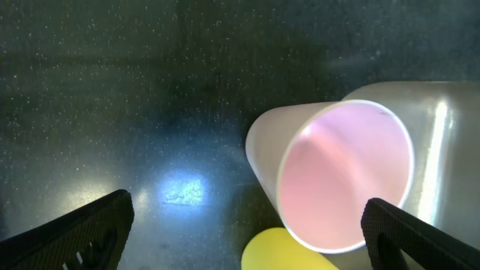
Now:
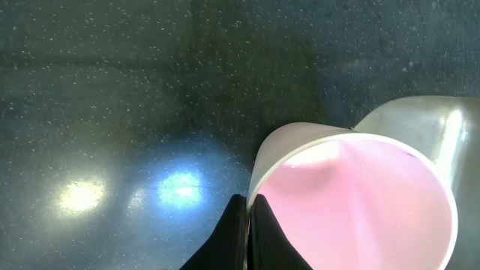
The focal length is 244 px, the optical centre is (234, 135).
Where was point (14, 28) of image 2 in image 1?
[30, 34]
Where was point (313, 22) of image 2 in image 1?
[284, 19]
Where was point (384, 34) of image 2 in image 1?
[350, 27]
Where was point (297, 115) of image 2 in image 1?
[276, 102]
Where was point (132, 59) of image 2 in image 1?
[128, 57]
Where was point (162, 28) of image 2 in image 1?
[153, 30]
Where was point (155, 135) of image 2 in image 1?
[151, 122]
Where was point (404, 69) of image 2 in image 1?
[372, 58]
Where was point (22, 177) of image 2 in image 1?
[39, 161]
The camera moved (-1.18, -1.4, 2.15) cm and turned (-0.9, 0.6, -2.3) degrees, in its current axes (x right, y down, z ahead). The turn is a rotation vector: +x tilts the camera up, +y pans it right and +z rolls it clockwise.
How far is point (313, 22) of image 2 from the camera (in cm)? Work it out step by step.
Match in image 1: (284, 19)
Lens distortion: small
With the camera's turn undone = (284, 19) rotated by (0.9, -0.6, 2.3) degrees = (286, 17)
Shift in x = 286 - 313 = -27 px
Pixels from centre = 286 - 234 = 52 px
Depth = (focal length * move right - pixels from centre * move ahead) / shift = (244 * (-1.18) - 52 * 2.15) / (-27) = (-287.92 - 111.8) / (-27) = -399.72 / (-27) = 14.8 cm
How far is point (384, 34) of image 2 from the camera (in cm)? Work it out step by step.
Match in image 1: (350, 27)
Lens distortion: small
With the camera's turn undone = (350, 27) rotated by (0.9, -0.6, 2.3) degrees = (352, 28)
Shift in x = 352 - 384 = -32 px
Pixels from centre = 352 - 234 = 118 px
Depth = (focal length * move right - pixels from centre * move ahead) / shift = (244 * (-1.18) - 118 * 2.15) / (-32) = (-287.92 - 253.7) / (-32) = -541.62 / (-32) = 16.9 cm
